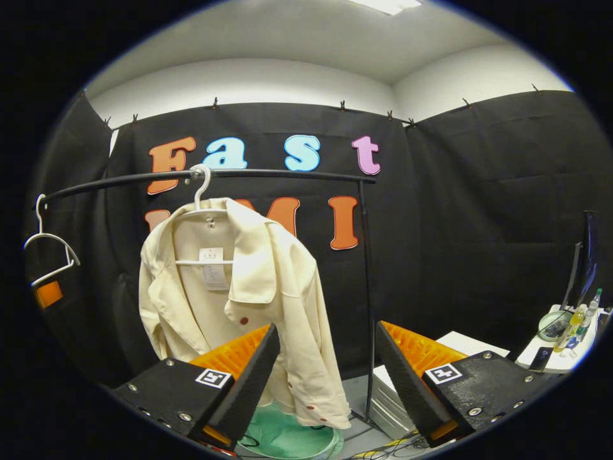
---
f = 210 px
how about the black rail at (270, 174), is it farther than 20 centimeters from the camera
yes
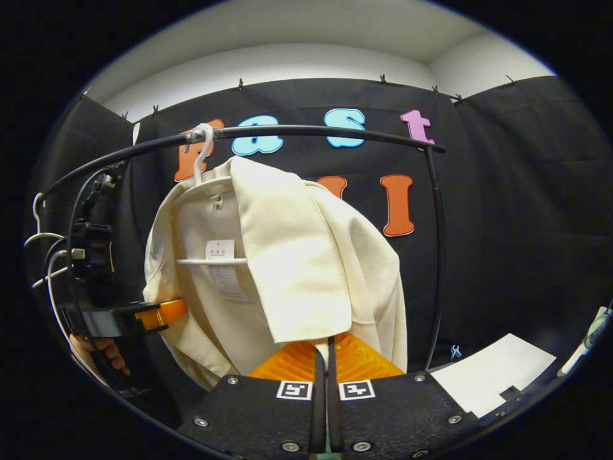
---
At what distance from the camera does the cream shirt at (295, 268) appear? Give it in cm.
12.7 centimeters
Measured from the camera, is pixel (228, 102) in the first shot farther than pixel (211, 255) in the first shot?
yes
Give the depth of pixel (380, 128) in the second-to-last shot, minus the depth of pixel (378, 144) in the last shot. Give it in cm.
32.3 centimeters
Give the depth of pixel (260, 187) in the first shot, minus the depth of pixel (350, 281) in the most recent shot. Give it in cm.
86.5 centimeters
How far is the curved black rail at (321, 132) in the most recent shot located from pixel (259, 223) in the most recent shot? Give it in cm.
21.1 centimeters
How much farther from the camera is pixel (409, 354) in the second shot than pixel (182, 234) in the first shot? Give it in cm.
62.5 centimeters
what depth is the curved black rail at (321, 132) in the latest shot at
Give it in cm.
27.0 centimeters
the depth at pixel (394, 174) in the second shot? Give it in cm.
86.6 centimeters
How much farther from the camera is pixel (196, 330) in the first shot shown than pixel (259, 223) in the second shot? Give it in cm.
19.0 centimeters
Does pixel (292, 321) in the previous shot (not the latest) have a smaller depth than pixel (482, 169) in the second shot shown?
yes
